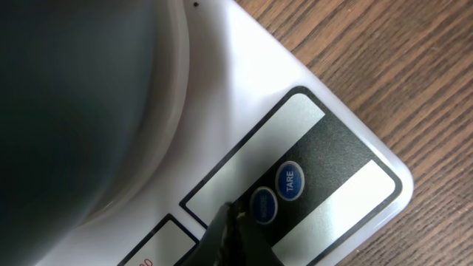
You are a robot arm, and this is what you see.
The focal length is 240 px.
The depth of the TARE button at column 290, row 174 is 0.092 meters.
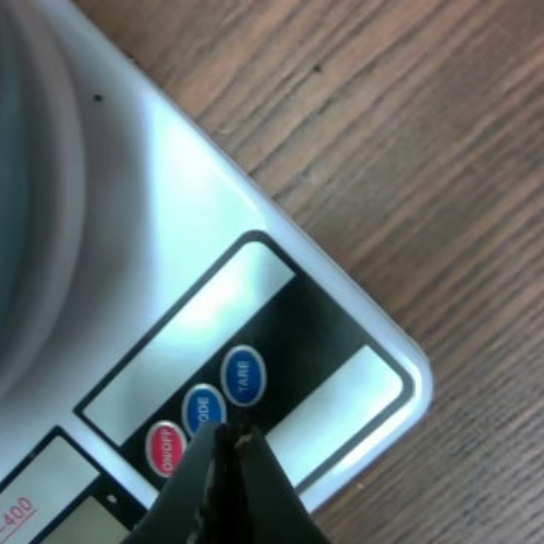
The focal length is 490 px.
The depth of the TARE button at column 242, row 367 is 0.122 meters.
